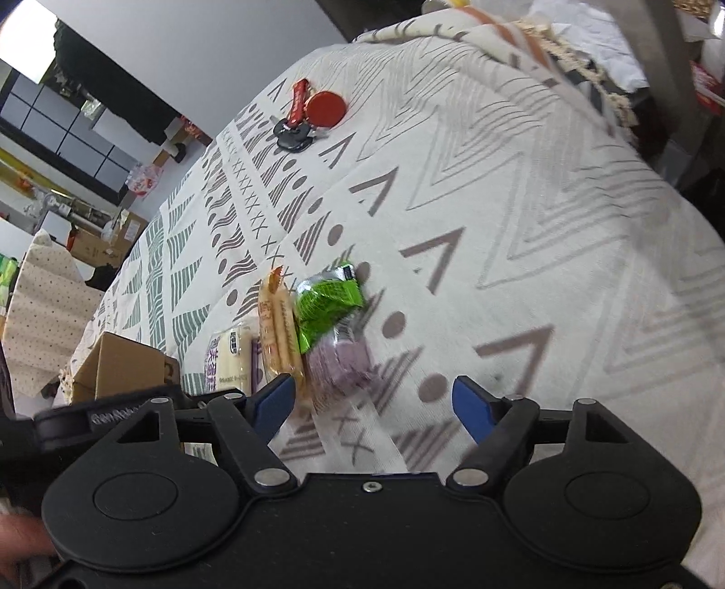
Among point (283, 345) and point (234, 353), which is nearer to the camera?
point (283, 345)

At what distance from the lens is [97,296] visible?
0.839m

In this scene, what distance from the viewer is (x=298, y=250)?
0.280 metres

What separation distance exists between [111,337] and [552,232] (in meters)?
0.372

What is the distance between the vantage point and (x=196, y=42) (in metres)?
0.921

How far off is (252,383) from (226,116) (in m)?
1.464

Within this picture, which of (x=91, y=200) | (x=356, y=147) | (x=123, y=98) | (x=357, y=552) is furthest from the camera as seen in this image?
(x=91, y=200)

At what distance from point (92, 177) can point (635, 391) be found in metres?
3.741

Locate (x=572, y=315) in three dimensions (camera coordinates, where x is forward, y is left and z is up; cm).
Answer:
(14.7, -10.0, -0.9)

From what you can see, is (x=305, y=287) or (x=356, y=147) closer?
(x=305, y=287)

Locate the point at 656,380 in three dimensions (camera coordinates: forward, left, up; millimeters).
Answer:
(110, -131, -38)

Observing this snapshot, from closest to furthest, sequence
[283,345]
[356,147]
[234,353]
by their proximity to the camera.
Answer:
[283,345], [234,353], [356,147]

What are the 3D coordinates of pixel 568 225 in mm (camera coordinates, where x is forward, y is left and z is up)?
(156, -105, 39)

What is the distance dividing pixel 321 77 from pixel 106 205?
344.1 centimetres

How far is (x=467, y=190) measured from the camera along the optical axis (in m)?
0.206

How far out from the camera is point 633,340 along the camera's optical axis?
0.401 ft

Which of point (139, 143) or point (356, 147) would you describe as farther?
point (139, 143)

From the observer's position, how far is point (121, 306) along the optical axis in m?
0.506

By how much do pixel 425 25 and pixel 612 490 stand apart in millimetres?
341

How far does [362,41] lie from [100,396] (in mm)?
524

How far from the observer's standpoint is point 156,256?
1.570ft

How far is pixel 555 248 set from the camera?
0.160 meters

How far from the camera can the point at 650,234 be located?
126mm
